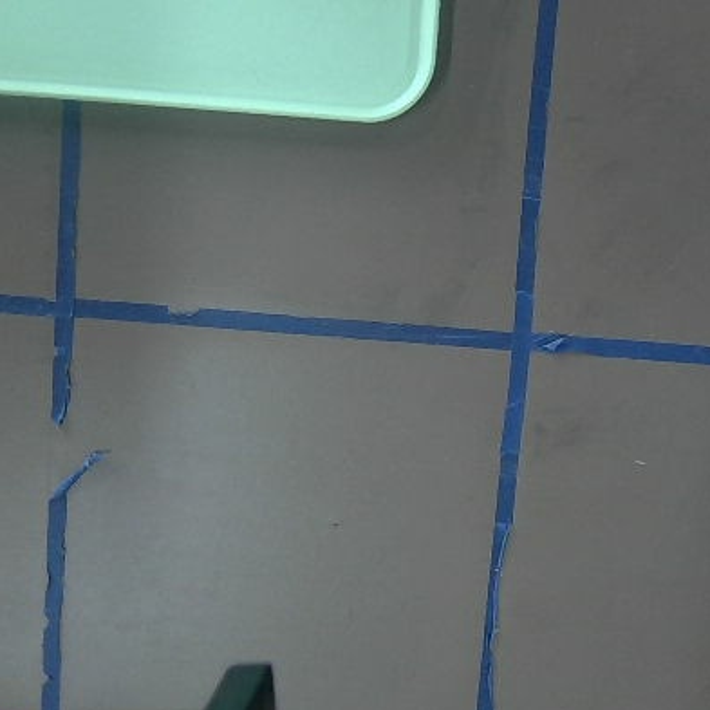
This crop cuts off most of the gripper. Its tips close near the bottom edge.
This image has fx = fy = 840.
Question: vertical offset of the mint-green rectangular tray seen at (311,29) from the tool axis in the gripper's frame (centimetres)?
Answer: You'd move 20.6 centimeters up.

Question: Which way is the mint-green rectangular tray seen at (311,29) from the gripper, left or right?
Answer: Should be left.

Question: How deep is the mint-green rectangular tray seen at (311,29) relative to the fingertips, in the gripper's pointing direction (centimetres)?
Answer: I'd say 28.9 centimeters.

